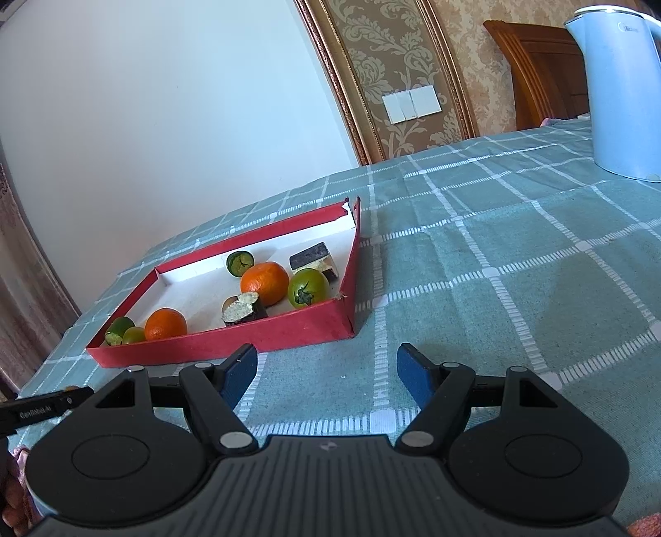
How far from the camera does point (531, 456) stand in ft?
0.145

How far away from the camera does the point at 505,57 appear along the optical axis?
0.756 m

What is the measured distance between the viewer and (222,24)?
2.142 ft

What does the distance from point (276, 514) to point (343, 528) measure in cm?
1.1

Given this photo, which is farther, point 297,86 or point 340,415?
point 297,86

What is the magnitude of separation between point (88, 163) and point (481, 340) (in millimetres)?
1147

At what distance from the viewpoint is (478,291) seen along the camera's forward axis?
19.4 cm

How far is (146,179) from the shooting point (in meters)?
0.821

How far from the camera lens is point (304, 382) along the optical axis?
0.183m

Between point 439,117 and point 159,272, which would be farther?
point 439,117

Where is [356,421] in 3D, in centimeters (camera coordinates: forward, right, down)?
(14.5, 1.5, 7.4)

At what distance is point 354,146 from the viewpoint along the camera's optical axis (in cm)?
79.5

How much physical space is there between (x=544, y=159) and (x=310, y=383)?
1.475 ft

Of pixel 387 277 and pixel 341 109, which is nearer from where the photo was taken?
pixel 387 277

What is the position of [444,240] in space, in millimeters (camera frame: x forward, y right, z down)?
(265, 105, -32)

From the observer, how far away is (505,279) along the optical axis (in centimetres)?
19.3

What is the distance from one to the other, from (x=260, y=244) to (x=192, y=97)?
0.690 m

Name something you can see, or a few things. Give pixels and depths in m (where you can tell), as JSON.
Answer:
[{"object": "green tomato", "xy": [308, 288], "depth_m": 0.228}, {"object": "teal checked tablecloth", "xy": [496, 269], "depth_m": 0.206}, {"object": "pale blue kettle", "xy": [620, 87]}]
